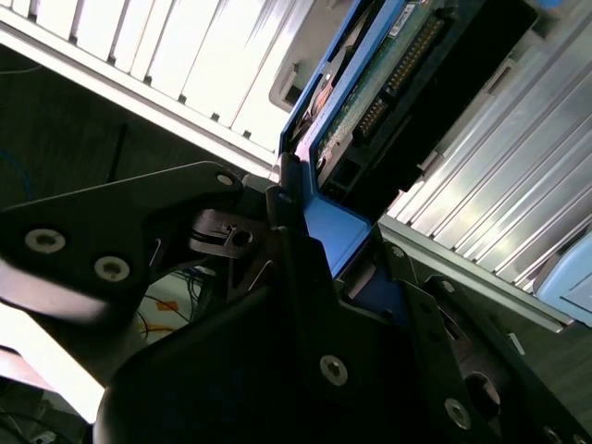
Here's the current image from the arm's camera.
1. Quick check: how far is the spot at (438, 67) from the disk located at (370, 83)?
I'd say 0.03 metres.
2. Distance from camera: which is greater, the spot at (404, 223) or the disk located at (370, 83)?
That would be the spot at (404, 223).
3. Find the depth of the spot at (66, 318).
It's about 0.07 metres away.
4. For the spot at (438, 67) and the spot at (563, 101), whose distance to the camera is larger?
The more distant is the spot at (563, 101).
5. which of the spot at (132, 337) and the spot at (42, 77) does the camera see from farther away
The spot at (42, 77) lies farther out.
